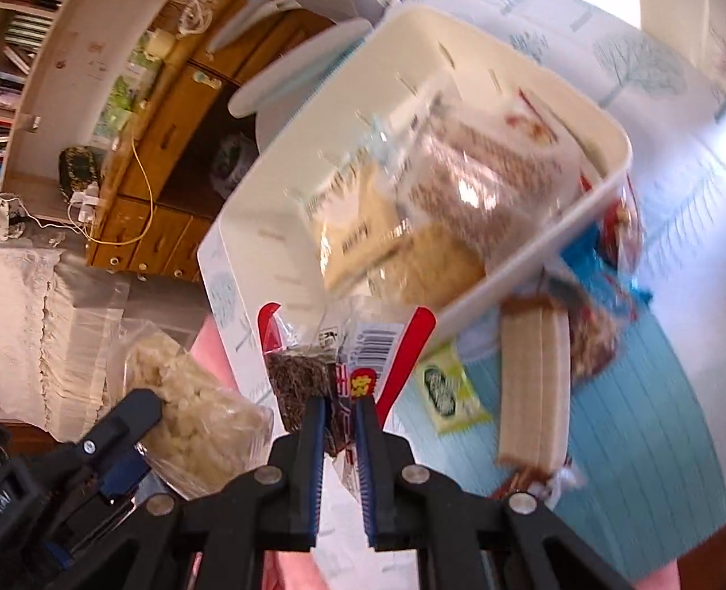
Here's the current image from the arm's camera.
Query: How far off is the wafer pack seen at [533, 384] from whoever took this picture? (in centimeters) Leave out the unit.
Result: 21.9
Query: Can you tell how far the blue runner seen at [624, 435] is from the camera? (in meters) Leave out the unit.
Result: 0.187
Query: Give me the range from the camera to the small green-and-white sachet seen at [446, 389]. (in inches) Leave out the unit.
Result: 10.5
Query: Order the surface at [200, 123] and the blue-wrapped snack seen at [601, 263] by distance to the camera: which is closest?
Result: blue-wrapped snack seen at [601, 263]
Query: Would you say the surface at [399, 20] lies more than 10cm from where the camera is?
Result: Yes
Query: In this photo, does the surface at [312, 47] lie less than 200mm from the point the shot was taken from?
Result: No
